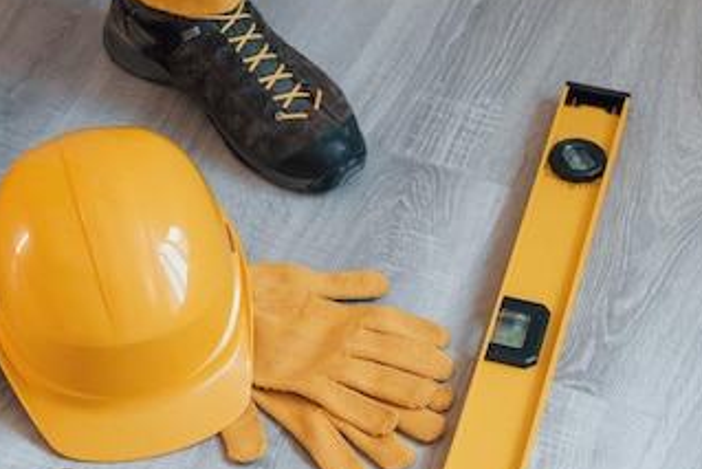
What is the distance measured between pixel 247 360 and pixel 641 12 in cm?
81

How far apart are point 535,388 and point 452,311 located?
5.8 inches

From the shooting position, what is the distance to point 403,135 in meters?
2.15

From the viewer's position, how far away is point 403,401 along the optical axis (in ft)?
5.98

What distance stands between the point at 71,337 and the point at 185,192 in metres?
0.18

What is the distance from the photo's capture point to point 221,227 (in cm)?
181

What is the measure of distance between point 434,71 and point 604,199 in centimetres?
29

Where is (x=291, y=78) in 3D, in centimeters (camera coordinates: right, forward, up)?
(-7, 209, 18)

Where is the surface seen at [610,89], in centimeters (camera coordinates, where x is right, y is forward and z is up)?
(32, 223, 18)

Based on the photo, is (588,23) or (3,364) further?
(588,23)

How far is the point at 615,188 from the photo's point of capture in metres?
2.09

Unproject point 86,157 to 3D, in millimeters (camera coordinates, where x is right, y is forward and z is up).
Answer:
(-257, 1745, 75)

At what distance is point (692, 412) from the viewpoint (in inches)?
73.4

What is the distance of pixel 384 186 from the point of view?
2.08 metres

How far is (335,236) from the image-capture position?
6.63ft

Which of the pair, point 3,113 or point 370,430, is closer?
point 370,430

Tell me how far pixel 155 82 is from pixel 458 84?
1.22 ft

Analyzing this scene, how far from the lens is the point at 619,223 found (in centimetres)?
206

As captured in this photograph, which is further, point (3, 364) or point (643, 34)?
point (643, 34)

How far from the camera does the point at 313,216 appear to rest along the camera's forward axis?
2.04 meters

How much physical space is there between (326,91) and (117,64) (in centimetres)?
29
